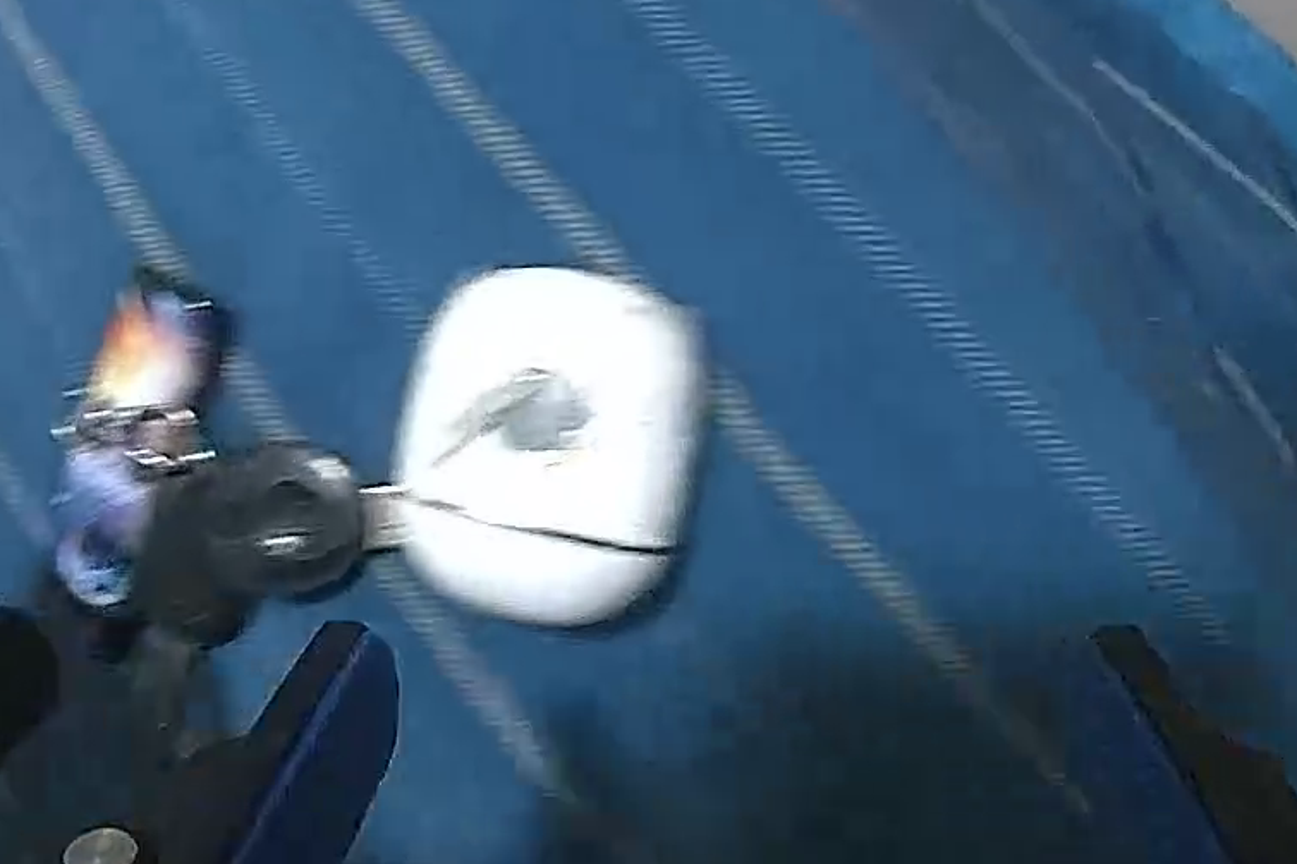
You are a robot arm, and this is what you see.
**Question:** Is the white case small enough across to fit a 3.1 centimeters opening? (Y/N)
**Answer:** N

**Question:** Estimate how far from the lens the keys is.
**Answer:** Roughly 18.2 centimeters from the viewpoint.

